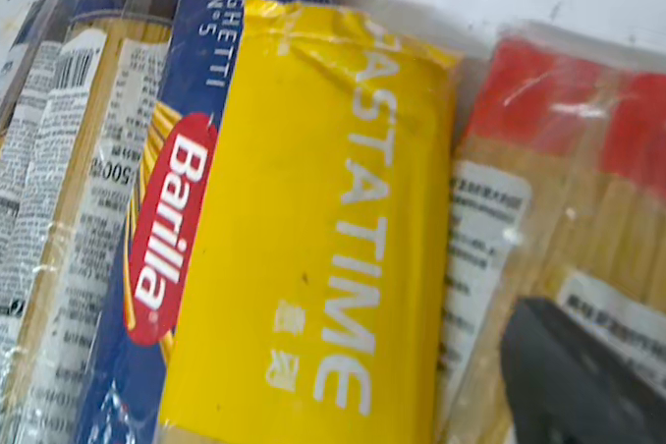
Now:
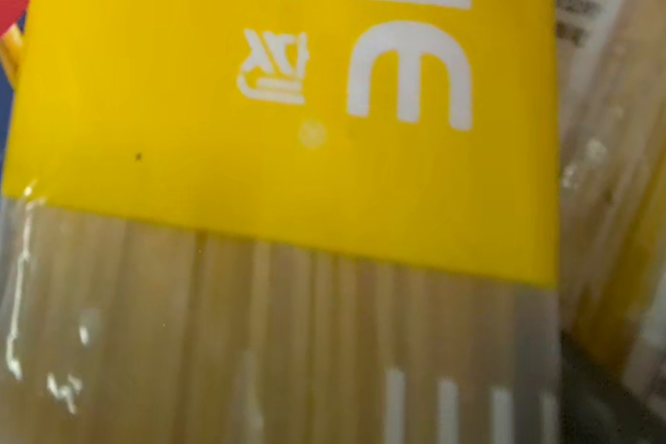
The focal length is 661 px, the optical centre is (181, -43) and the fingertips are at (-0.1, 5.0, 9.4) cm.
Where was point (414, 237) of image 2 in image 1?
out of view
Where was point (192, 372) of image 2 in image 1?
out of view
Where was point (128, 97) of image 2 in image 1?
[215, 377]
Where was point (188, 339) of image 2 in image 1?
out of view
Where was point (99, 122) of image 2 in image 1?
[202, 388]
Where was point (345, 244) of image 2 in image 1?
out of view
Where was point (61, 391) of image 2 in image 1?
out of view
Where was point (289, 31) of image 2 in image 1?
[290, 353]
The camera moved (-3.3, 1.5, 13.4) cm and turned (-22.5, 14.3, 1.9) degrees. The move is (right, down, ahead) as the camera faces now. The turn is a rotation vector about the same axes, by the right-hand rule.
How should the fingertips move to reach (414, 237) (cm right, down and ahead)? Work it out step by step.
In image 1: out of view, so can't triangulate
Estimated depth ≈ 8.3 cm
Right of the camera ≈ 2.9 cm
Down from the camera ≈ 3.3 cm
From the fingertips = (right, down, depth) - fingertips = (2.9, 3.3, 8.3) - (-0.1, 5.0, 9.4) = (3.0, -1.7, -1.1) cm
Between the fingers? no
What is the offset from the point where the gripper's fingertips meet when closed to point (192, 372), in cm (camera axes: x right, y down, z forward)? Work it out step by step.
In image 1: out of view, so can't triangulate
Estimated depth ≈ 8.3 cm
Right of the camera ≈ 0.1 cm
Down from the camera ≈ 4.8 cm
From the fingertips = (right, down, depth) - fingertips = (0.1, 4.8, 8.3) - (-0.1, 5.0, 9.4) = (0.2, -0.2, -1.1) cm
Between the fingers? yes
